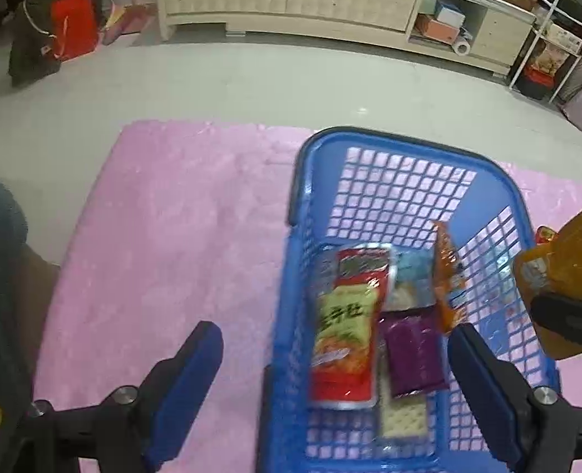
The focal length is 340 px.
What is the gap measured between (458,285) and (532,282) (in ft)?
0.41

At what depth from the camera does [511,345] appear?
0.19 metres

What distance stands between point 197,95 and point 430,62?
3.436 feet

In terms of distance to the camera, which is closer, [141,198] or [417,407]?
[417,407]

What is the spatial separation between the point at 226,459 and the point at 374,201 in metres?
0.25

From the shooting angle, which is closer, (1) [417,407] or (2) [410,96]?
(1) [417,407]

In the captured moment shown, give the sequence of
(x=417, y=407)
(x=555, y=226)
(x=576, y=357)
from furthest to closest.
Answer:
(x=555, y=226) > (x=576, y=357) > (x=417, y=407)

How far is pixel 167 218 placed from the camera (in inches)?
13.09

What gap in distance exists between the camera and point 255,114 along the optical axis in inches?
41.26

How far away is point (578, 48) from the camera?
3.229 ft

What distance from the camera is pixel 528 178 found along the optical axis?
0.40 meters

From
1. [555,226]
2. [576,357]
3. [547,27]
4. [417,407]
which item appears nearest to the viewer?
[417,407]

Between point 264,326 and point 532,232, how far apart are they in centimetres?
22.8

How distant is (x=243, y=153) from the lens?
382 millimetres

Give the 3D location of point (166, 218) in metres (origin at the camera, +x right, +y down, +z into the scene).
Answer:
(-0.128, -0.017, 0.332)

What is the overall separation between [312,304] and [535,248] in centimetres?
19.2

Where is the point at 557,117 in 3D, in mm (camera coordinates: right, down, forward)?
(1348, -625, 1275)

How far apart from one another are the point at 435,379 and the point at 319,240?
0.16m

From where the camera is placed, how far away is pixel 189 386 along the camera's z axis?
88mm

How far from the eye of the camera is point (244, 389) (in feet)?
0.84

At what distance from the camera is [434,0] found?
110.8 cm

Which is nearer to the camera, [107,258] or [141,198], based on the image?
[107,258]

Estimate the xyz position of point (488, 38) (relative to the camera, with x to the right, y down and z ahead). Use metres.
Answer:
(0.876, -0.921, 1.171)
